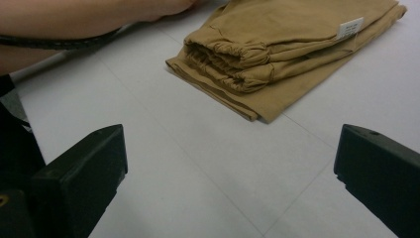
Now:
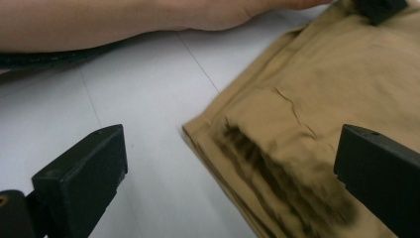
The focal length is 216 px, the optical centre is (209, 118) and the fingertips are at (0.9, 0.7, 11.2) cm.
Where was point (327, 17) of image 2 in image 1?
out of view
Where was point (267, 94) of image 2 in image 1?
[205, 28]
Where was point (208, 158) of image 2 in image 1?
[183, 70]
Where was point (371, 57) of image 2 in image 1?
[262, 5]
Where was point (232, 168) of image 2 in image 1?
[196, 72]
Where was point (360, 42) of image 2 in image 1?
[255, 1]
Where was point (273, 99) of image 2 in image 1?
[208, 29]
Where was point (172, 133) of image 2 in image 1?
[160, 70]
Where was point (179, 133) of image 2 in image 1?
[165, 69]
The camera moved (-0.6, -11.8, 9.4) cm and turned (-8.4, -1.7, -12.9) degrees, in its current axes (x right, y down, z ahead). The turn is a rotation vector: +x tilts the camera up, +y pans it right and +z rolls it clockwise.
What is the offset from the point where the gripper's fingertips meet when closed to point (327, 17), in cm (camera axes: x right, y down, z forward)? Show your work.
Match in image 1: out of view, so can't triangulate
Estimated depth ~ 17.7 cm
Right of the camera = (x - centre x) * depth / focal length = (327 - 209) * 17.7 / 216 = 9.7 cm
Down from the camera = (y - centre y) * depth / focal length = (17 - 118) * 17.7 / 216 = -8.3 cm
Offset = (right, down, depth) - fingertips = (9.7, -8.3, 17.7) - (0.9, 0.7, 11.2) = (8.8, -9.0, 6.5) cm
If I closed now, would that point be between the fingertips? no
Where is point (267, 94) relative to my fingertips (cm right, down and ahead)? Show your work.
Match in image 1: (205, 28)
Lens distortion: small
With the camera's turn undone = (205, 28) rotated by (8.4, 1.7, 12.9) degrees = (237, -9)
Shift in y = -9 - 94 = -103 px
Pixels from centre = -9 - 118 = -127 px
Depth = (focal length * move down - pixels from centre * move ahead) / shift = (216 * (-11.8) - (-127) * 9.4) / (-103) = (-2548.8 - (-1193.8)) / (-103) = -1355 / (-103) = 13.2 cm
Right of the camera = (x - centre x) * depth / focal length = (267 - 209) * 13.2 / 216 = 3.5 cm
Down from the camera = (y - centre y) * depth / focal length = (94 - 118) * 13.2 / 216 = -1.5 cm
Offset = (right, down, depth) - fingertips = (3.5, -1.5, 13.2) - (0.9, 0.7, 11.2) = (2.6, -2.2, 2.0) cm
If I closed now, would that point be between the fingertips? no
